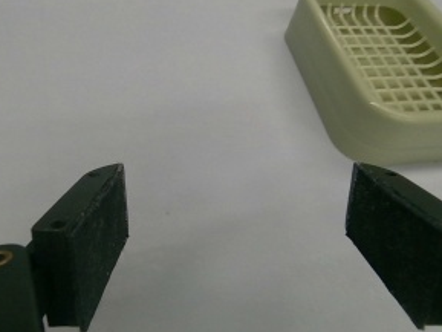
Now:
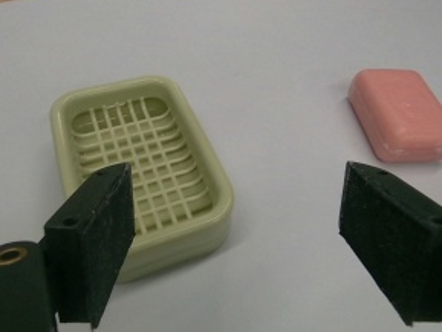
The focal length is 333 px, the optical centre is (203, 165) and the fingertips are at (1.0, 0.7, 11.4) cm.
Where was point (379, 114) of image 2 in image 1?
out of view
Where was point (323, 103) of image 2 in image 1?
out of view
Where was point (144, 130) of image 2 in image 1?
[383, 35]
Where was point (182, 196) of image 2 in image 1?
[438, 98]
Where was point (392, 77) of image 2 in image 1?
out of view
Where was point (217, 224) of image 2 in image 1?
out of view
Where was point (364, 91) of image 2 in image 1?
out of view
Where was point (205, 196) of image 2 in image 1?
out of view
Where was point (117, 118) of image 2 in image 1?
[351, 20]
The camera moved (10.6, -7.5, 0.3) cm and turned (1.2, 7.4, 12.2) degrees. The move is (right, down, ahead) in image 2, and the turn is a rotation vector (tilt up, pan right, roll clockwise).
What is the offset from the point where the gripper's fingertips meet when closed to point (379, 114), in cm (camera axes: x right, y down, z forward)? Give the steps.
Same point in image 1: out of view, so can't triangulate
Depth ~ 23.5 cm
Right of the camera = (x - centre x) * depth / focal length = (379 - 203) * 23.5 / 333 = 12.4 cm
Down from the camera = (y - centre y) * depth / focal length = (114 - 165) * 23.5 / 333 = -3.6 cm
Offset = (right, down, depth) - fingertips = (12.4, -3.6, 23.5) - (1.0, 0.7, 11.4) = (11.4, -4.3, 12.1) cm
Is that point where the fingertips would close? no
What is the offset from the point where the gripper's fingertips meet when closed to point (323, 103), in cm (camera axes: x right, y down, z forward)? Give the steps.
Same point in image 1: out of view, so can't triangulate
Depth ~ 27.3 cm
Right of the camera = (x - centre x) * depth / focal length = (323 - 203) * 27.3 / 333 = 9.8 cm
Down from the camera = (y - centre y) * depth / focal length = (103 - 165) * 27.3 / 333 = -5.1 cm
Offset = (right, down, depth) - fingertips = (9.8, -5.1, 27.3) - (1.0, 0.7, 11.4) = (8.8, -5.8, 15.9) cm
Is that point where the fingertips would close? no
